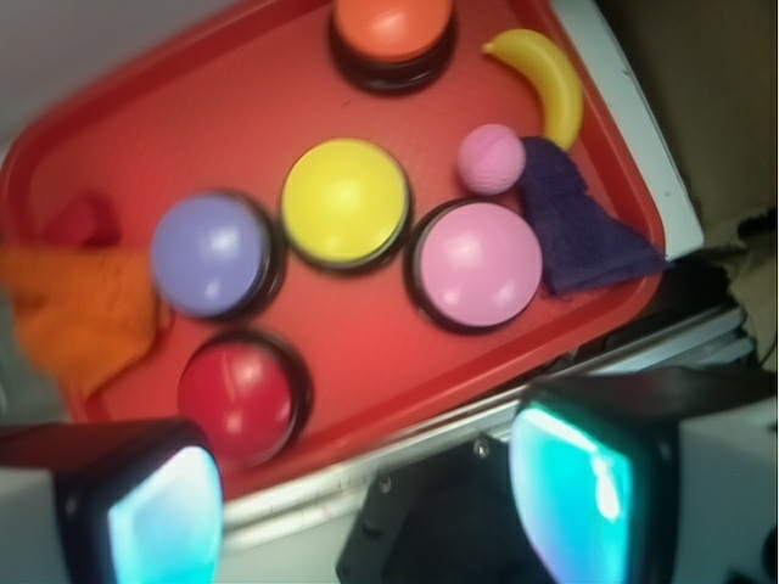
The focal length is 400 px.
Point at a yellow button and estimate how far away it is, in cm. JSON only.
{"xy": [345, 197], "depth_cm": 23.0}
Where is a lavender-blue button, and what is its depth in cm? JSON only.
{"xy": [212, 243], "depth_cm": 23.3}
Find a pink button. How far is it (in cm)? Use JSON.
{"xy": [477, 254], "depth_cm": 23.2}
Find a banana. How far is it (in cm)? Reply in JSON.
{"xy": [523, 49], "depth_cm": 25.3}
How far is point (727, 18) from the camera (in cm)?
19.8
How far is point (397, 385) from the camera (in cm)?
26.5
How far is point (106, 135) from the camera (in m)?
0.279
